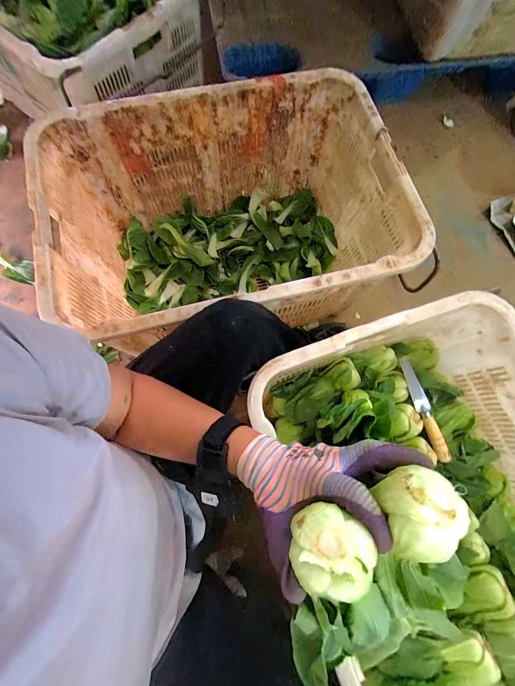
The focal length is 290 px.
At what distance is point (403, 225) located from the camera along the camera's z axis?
56.9 centimetres

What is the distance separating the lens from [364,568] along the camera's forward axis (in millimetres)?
190

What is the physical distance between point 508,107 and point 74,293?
1.538 metres

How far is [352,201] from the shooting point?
0.725m

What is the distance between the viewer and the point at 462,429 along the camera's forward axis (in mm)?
599

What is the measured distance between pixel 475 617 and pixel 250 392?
549 millimetres

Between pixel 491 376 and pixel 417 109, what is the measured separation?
1017mm

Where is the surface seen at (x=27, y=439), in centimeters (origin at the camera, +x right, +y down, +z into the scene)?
(-14.3, 6.0, 18.1)

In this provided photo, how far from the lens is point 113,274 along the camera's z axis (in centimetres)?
76.0

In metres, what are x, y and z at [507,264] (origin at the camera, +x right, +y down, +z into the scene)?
(0.790, -0.248, 0.920)

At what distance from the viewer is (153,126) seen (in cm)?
60.4

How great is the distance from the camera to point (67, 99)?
0.622 meters

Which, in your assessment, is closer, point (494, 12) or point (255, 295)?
point (255, 295)

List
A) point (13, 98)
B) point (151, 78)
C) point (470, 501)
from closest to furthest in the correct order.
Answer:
point (470, 501), point (151, 78), point (13, 98)

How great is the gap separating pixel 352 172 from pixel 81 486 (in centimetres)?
81.4

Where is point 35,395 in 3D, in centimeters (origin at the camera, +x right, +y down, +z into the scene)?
(-15.5, 3.6, 20.2)

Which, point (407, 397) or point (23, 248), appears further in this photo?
point (23, 248)

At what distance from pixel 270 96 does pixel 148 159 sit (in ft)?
1.004

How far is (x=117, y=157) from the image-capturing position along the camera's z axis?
0.660m

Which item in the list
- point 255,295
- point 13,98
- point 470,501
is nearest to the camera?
point 255,295

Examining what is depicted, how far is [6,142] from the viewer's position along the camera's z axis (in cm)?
93.5

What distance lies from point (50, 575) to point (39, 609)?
15 millimetres

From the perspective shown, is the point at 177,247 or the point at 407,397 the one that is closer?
the point at 407,397
